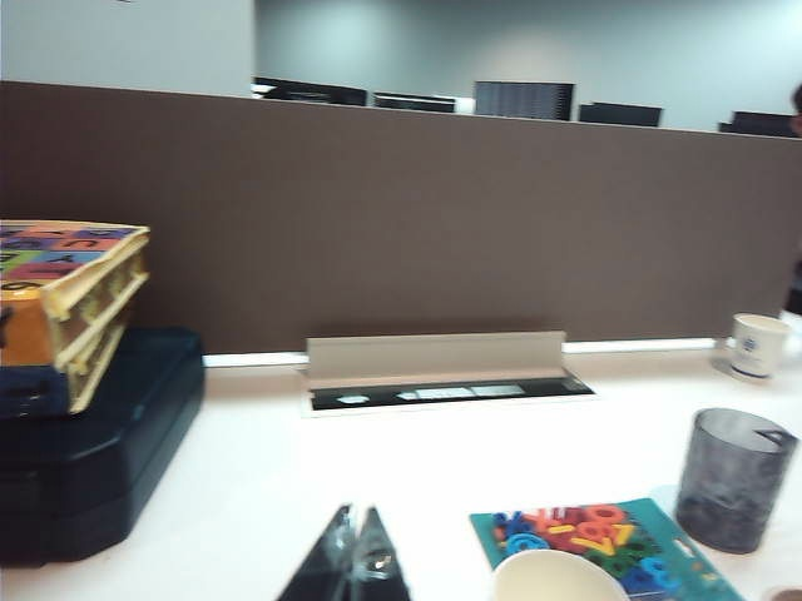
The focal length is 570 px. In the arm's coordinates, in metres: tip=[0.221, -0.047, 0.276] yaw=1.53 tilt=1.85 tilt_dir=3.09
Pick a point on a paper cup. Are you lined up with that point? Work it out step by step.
Paper cup: at (544, 575)
Spot straight below the gripper: below the image
Offset right in the image ≈ 0.090 m
Offset up in the image ≈ 0.213 m
Image right, in the arm's axes = (cos(yaw), sin(yaw)) = (cos(1.53), sin(1.53)) = (0.041, 0.999)
Image up, in the arm's axes = (-sin(yaw), cos(yaw)) = (-0.999, 0.041)
Move = offset right * image right + offset up * image up = 0.090 * (0.041, 0.999) + 0.213 * (-0.999, 0.041) = (-0.209, 0.099) m
New position = tip + move = (0.221, -0.047) + (-0.209, 0.099) = (0.012, 0.052) m
Distance to move = sqrt((-0.209)^2 + 0.099^2) = 0.231 m
Lined up (within 0.02 m)? 0.231 >= 0.02, so no
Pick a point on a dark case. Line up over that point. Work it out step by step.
Dark case: at (79, 475)
Spot straight below the gripper: below the image
Offset right in the image ≈ -0.225 m
Offset up in the image ≈ 0.285 m
Image right, in the arm's axes = (cos(yaw), sin(yaw)) = (cos(1.53), sin(1.53)) = (0.041, 0.999)
Image up, in the arm's axes = (-sin(yaw), cos(yaw)) = (-0.999, 0.041)
Move = offset right * image right + offset up * image up = -0.225 * (0.041, 0.999) + 0.285 * (-0.999, 0.041) = (-0.294, -0.213) m
New position = tip + move = (0.221, -0.047) + (-0.294, -0.213) = (-0.073, -0.260) m
Distance to move = sqrt((-0.294)^2 + (-0.213)^2) = 0.363 m
Already lined up (within 0.02 m)? 0.363 >= 0.02, so no
